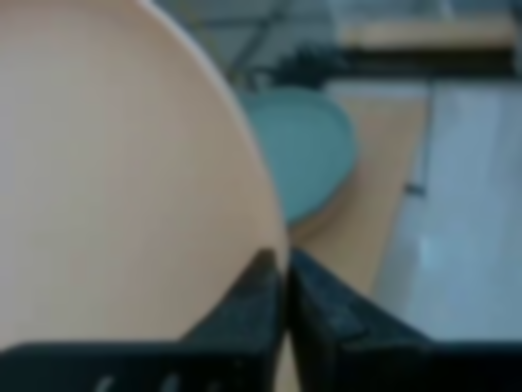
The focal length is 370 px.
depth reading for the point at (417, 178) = 470 millimetres.
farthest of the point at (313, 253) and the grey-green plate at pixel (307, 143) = The grey-green plate at pixel (307, 143).
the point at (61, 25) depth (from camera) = 117 millimetres.
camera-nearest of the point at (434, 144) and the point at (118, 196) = The point at (118, 196).
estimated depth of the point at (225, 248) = 115 millimetres.
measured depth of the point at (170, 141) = 116 millimetres.
